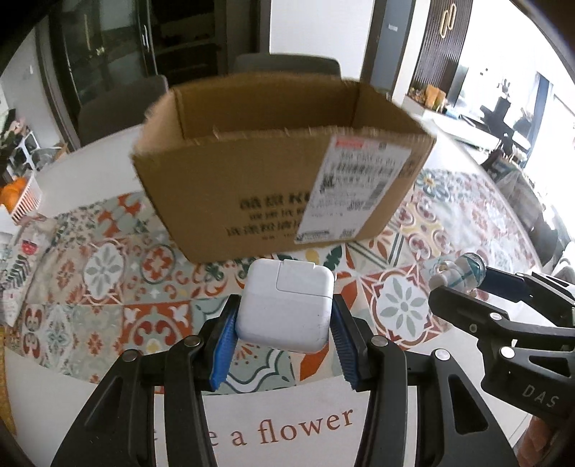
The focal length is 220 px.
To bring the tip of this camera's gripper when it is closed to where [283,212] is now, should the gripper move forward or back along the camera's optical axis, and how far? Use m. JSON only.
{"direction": "forward", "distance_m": 0.055}

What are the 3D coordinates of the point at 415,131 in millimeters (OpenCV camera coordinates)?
(122, -105, 160)

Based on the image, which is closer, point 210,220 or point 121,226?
point 210,220

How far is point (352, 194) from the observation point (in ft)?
0.594

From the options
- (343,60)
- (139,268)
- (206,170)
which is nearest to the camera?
(206,170)

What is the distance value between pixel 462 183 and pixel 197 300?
55.9cm

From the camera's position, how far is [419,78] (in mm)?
1640

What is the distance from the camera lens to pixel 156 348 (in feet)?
0.597

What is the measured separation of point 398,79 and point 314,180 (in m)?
2.975

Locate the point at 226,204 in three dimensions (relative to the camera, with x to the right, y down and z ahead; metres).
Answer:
(-0.044, -0.030, 0.163)

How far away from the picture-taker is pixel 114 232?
254 millimetres

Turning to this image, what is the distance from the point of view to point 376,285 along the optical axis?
234 mm

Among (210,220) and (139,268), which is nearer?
(210,220)

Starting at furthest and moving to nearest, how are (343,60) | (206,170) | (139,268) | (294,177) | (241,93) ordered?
(343,60), (139,268), (241,93), (294,177), (206,170)

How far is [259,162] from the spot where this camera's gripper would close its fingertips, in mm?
89

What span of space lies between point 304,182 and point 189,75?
3.319 meters

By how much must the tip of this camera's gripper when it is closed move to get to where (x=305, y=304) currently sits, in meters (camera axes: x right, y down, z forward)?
(0.010, -0.007, -0.031)

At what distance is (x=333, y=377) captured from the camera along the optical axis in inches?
7.10

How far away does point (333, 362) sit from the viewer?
7.42 inches

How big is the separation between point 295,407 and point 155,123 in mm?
280

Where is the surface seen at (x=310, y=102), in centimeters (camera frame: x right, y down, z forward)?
(3.2, -17.6, 23.3)

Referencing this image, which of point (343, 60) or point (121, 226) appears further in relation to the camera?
point (343, 60)

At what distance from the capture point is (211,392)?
0.543ft

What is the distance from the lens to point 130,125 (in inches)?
18.11

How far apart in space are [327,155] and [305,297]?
9.6 centimetres

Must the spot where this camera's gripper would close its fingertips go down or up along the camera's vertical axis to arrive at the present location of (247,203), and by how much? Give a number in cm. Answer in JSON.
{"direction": "up", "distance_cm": 6.6}

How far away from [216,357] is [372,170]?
0.164m
